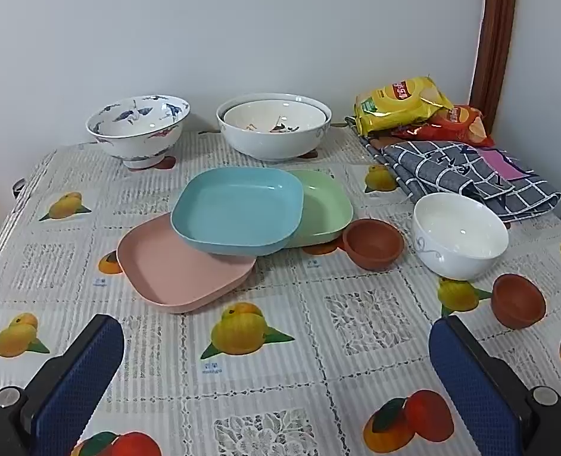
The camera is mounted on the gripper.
the spot at 411,116 camera distance = 24.3 in.
deeper object, the spot at 177,17 vs the spot at 424,362 = The spot at 177,17.
3D distance between the spot at 220,73 and the spot at 346,148 = 11.0 in.
